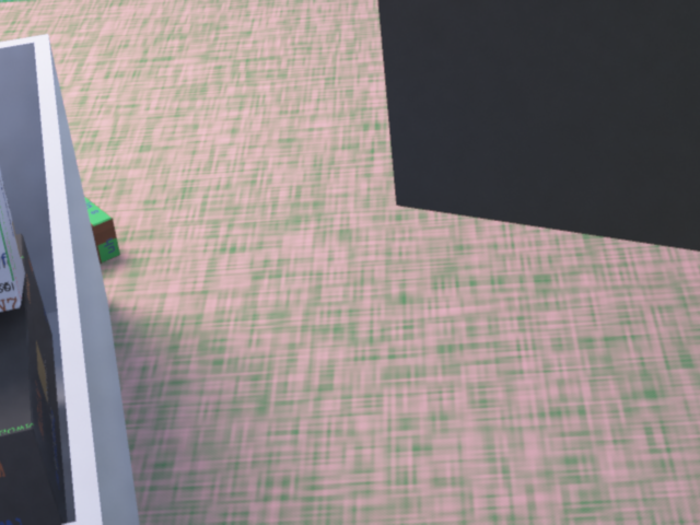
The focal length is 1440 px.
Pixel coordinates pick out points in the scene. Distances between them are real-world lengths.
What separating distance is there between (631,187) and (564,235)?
0.923 ft

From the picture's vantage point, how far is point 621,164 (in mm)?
585

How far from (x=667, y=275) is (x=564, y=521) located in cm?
21.4

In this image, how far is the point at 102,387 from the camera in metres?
0.596

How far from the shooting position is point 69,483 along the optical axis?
0.713 metres

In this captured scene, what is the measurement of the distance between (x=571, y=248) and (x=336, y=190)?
0.170m

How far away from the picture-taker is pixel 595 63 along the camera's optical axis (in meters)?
0.566

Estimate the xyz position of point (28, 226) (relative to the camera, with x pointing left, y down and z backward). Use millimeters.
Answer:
(181, -20, -814)

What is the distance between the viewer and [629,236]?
0.601 meters

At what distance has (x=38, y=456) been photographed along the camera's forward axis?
23.68 inches

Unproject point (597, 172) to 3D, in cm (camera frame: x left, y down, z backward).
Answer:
(-10.2, -3.7, -59.1)

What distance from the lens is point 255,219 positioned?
0.921 metres

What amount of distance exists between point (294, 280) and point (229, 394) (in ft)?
0.364

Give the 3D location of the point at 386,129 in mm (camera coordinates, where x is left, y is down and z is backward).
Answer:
(-26, -93, -1009)

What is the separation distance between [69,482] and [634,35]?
1.166ft

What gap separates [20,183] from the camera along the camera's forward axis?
0.799 metres

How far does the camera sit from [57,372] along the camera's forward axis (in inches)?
31.26
